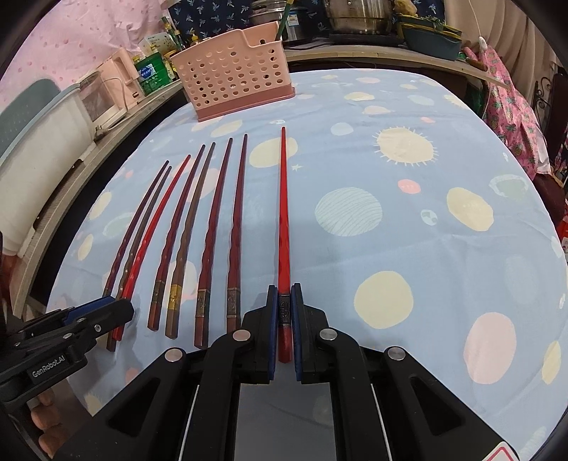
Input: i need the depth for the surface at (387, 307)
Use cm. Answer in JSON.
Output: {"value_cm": 11.2}
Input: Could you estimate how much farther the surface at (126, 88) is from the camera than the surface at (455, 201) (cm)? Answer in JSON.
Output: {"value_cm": 34.5}
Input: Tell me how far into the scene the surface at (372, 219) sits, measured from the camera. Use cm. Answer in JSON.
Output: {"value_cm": 14.7}
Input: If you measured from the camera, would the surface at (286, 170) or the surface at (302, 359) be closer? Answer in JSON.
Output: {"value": "surface at (302, 359)"}
